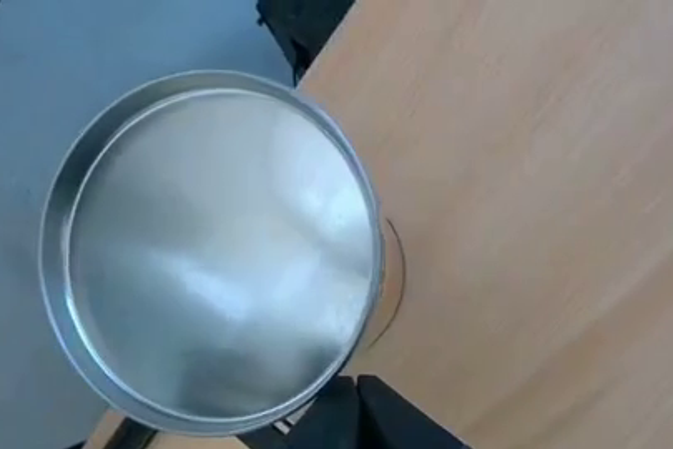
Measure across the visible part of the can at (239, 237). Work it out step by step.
Actual size ≈ 7.4 cm
Opposite edges: (54, 330), (364, 175)
Size in the image = √((364 - 54)² + (330 - 175)²) = 347 px
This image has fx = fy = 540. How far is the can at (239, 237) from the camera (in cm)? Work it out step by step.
Distance = focal length × actual size / size in the image = 540 × 7.4 / 347 = 11.5 cm
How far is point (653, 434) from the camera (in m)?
0.168
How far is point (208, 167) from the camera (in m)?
0.114
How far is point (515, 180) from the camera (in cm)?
17.7
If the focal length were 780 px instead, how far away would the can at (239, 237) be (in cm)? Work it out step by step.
Distance = focal length × actual size / size in the image = 780 × 7.4 / 347 = 16.6 cm
